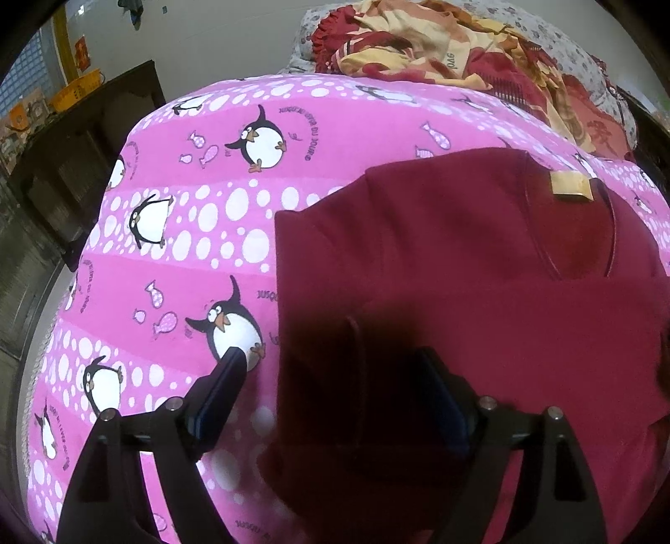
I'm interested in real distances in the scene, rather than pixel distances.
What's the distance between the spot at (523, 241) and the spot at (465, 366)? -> 90 mm
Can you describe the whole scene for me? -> A maroon garment is spread out on a bed covered with a pink sheet printed with cartoon penguins, fish and white dots. Two dark gripper jaws reach in from the bottom of the picture. Behind the garment is a heap of patterned fabric in yellow, red and orange, and a dark wooden piece of furniture stands at the upper left.
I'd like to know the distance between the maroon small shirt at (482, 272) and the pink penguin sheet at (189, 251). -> 193 mm
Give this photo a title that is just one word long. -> Laundry
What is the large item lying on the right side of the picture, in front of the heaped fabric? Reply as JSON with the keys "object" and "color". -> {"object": "shirt", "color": "maroon"}
